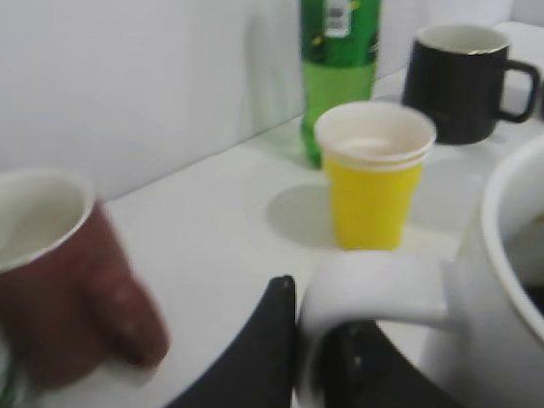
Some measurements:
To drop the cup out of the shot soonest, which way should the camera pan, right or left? left
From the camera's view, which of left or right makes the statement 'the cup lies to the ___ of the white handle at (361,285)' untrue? left
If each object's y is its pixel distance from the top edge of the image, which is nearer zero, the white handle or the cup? the cup
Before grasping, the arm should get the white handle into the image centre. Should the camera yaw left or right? right
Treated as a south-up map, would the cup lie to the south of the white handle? yes
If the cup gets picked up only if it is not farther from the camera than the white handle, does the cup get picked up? no
